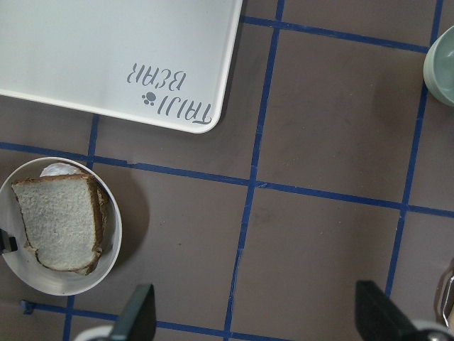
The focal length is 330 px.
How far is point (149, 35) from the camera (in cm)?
47.9
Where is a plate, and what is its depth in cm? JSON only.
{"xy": [59, 283], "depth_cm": 48.7}
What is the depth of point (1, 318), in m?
0.504
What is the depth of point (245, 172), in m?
0.494
